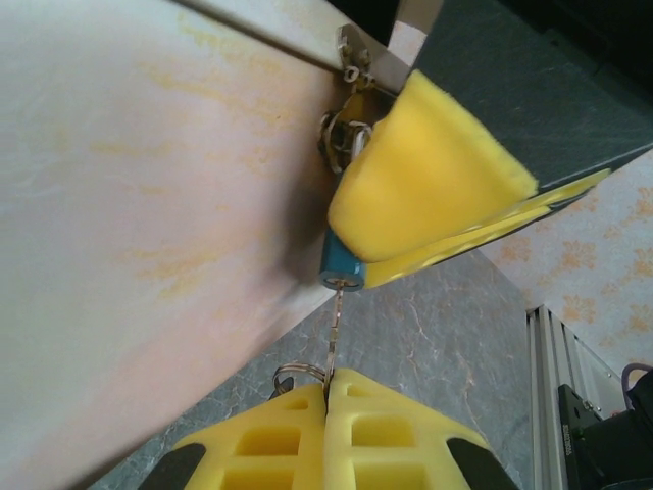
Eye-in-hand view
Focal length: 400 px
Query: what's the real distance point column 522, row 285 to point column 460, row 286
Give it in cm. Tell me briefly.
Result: Roughly 24.1 centimeters.
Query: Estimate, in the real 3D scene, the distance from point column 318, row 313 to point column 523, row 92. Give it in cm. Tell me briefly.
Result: ~23.9 centimeters
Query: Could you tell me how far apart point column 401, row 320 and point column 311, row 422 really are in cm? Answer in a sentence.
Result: It's about 31.3 centimeters.
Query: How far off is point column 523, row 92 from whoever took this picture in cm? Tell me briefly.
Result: Roughly 8.6 centimeters from the viewpoint.
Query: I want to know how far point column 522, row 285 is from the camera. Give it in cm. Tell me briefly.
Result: 68.4 centimeters.
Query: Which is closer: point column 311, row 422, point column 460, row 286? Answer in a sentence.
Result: That's point column 311, row 422.
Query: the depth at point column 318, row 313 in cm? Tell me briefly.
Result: Looks like 30.5 centimeters.
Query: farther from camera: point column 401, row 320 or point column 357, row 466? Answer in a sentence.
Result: Point column 401, row 320 is deeper.
